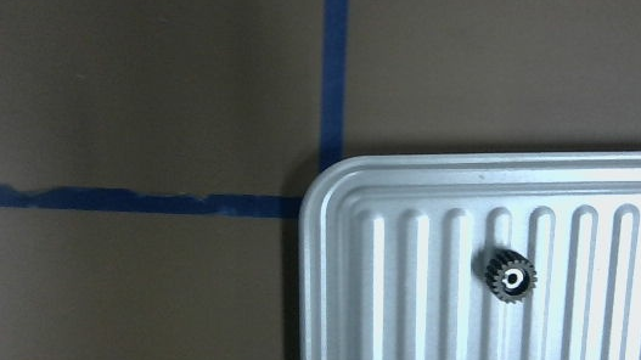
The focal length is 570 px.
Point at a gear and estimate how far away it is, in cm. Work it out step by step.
Pixel: (512, 276)
Opposite edges: (492, 257), (527, 293)
Size in pixels = √((527 - 492)² + (293 - 257)²) = 50 px
Actual size ≈ 2.3 cm
Distance from the camera = focal length × actual size / size in pixels = 570 × 2.3 / 50 = 26.2 cm
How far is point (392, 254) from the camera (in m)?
0.261
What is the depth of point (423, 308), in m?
0.268
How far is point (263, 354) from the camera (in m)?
0.268
